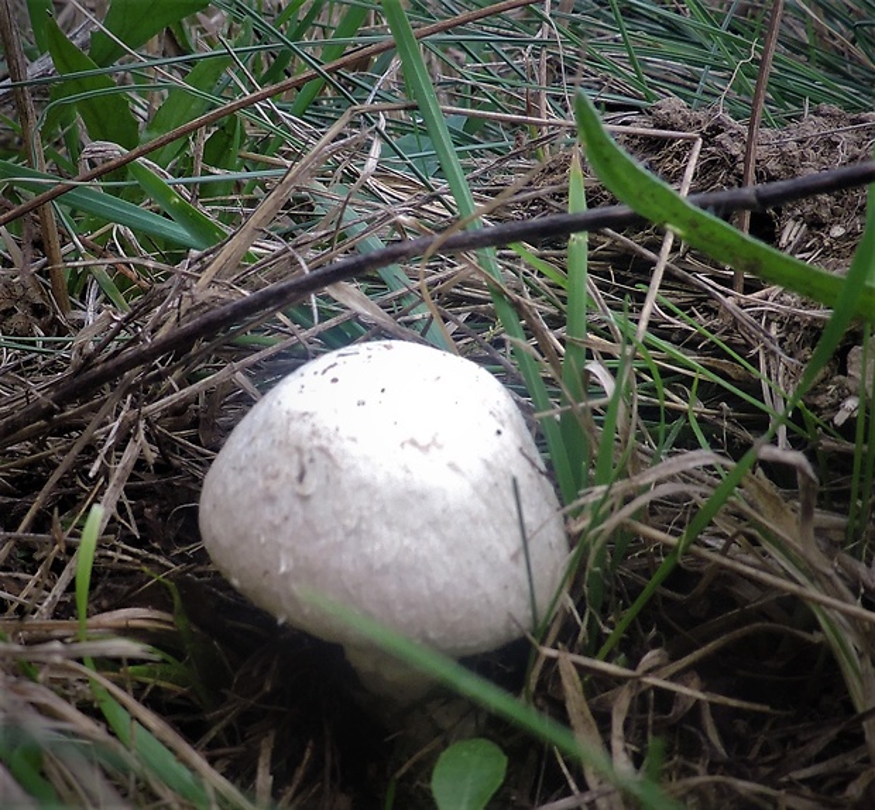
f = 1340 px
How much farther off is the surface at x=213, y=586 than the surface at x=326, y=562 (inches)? Just about 1.7 inches.
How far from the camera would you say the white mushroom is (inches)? It's roughly 8.4 inches from the lens.
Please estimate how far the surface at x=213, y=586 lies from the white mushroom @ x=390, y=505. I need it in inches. The distance is about 2.2 inches.
